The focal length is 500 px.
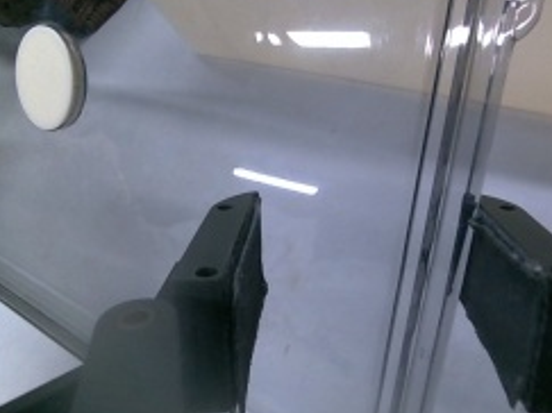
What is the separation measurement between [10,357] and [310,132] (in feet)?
0.501

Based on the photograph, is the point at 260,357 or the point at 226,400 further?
the point at 260,357

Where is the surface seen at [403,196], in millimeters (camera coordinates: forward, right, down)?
(169, 44, -4)

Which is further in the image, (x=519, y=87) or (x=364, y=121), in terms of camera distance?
(x=364, y=121)

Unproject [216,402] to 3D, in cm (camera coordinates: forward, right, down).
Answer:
(7.7, -0.9, 3.0)

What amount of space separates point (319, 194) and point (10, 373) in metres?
0.143

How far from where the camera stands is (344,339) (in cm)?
15.4

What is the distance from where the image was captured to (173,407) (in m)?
0.054

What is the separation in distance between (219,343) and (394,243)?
3.98 inches

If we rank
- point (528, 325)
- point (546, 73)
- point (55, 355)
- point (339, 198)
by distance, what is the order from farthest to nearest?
point (55, 355) > point (339, 198) > point (546, 73) > point (528, 325)

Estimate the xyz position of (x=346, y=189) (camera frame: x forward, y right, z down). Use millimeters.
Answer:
(181, 26, -6)

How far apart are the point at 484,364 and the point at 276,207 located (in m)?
0.093

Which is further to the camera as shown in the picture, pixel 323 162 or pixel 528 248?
pixel 323 162

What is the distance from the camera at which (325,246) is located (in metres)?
0.175

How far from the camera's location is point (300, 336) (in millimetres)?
162

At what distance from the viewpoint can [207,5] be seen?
0.712 ft

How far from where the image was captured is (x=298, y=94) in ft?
0.700

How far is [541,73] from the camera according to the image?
0.485 ft

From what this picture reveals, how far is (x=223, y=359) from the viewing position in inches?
2.94

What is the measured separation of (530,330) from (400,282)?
86 millimetres

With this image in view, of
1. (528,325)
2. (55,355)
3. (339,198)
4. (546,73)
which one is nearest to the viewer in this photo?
(528,325)

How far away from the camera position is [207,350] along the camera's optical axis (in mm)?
74

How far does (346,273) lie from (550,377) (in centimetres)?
10.0
